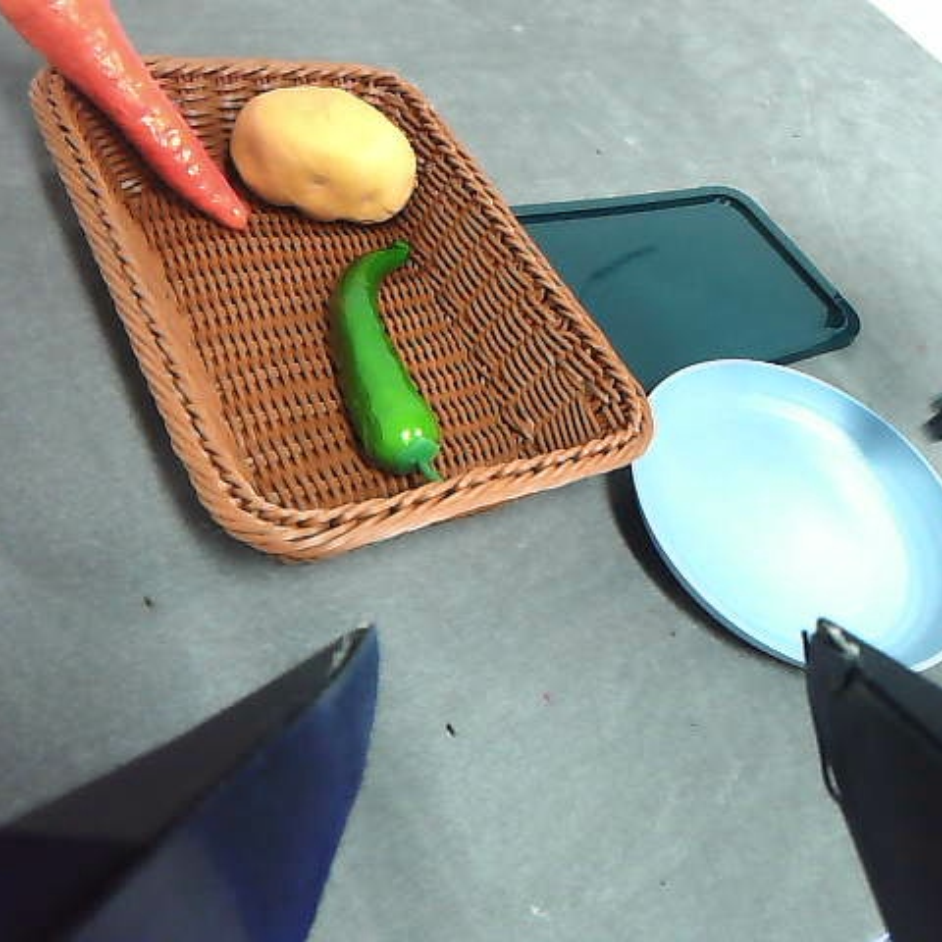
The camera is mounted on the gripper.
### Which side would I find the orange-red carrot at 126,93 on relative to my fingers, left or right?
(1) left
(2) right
(1) left

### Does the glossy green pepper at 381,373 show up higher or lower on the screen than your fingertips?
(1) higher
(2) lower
(1) higher

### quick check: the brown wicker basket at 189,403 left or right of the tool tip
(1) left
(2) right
(1) left

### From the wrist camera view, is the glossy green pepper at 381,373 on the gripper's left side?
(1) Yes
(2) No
(1) Yes

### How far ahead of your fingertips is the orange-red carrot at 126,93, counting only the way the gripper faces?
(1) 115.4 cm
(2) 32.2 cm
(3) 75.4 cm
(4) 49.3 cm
(2) 32.2 cm

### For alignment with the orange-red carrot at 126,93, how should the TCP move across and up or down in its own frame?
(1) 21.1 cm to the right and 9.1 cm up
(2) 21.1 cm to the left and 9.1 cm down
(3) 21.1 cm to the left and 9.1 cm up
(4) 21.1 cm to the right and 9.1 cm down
(3) 21.1 cm to the left and 9.1 cm up

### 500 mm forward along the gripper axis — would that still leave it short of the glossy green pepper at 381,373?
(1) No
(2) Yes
(1) No

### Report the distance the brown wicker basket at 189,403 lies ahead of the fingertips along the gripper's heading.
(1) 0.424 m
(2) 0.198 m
(2) 0.198 m

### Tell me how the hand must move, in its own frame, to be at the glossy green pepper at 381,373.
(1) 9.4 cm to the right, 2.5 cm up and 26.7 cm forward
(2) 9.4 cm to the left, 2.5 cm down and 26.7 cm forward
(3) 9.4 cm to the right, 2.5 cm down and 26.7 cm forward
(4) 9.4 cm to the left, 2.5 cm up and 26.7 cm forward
(2) 9.4 cm to the left, 2.5 cm down and 26.7 cm forward

